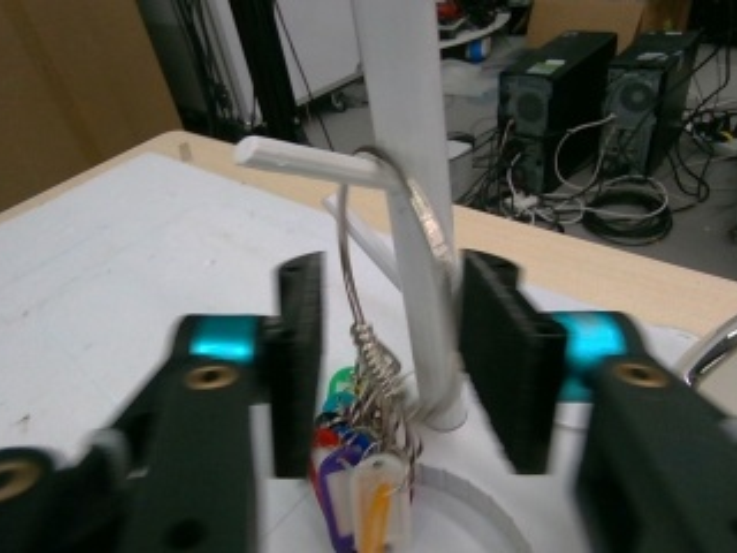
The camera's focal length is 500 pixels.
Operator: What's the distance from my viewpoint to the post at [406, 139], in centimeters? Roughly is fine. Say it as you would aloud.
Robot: Thirteen centimetres.
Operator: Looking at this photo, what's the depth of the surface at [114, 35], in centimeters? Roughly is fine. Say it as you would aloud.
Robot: One hundred sixty-five centimetres.
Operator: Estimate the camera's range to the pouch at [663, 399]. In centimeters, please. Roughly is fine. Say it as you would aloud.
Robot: Not in the image.
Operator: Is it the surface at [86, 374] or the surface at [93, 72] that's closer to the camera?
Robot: The surface at [86, 374].
